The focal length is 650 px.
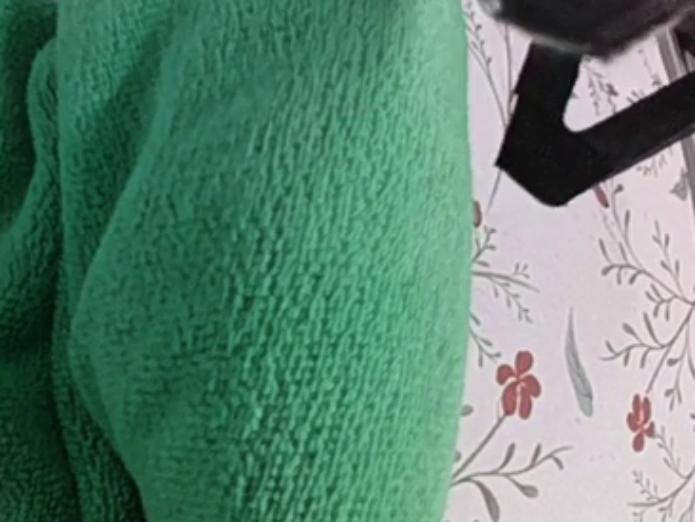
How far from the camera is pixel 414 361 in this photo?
0.072 metres

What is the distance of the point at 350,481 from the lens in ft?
0.214

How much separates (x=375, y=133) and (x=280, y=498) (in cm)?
4.1

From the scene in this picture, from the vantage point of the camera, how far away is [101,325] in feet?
0.239

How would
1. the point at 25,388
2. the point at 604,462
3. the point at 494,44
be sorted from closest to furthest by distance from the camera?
the point at 25,388 → the point at 604,462 → the point at 494,44

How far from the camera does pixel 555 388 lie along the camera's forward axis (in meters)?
0.176

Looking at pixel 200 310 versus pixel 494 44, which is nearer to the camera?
pixel 200 310

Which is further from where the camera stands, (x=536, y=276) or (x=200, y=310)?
(x=536, y=276)

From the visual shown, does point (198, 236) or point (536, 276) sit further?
point (536, 276)

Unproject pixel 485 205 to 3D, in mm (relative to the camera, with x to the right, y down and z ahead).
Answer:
(39, -15, 180)

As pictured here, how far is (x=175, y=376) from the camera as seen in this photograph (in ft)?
0.221

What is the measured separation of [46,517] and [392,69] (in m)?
0.082

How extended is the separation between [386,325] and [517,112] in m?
0.070

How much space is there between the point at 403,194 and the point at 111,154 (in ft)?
0.135

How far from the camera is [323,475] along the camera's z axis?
64 mm

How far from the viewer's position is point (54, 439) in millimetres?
91

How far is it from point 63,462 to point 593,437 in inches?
5.87

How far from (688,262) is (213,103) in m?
0.237

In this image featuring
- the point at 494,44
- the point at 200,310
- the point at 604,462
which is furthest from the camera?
the point at 494,44

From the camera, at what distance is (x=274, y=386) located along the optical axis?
0.213ft

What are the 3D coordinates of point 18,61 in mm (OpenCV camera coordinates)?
(-61, -36, 104)

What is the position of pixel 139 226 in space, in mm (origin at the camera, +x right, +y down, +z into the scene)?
(-24, -4, 72)

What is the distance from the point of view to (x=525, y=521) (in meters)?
0.157
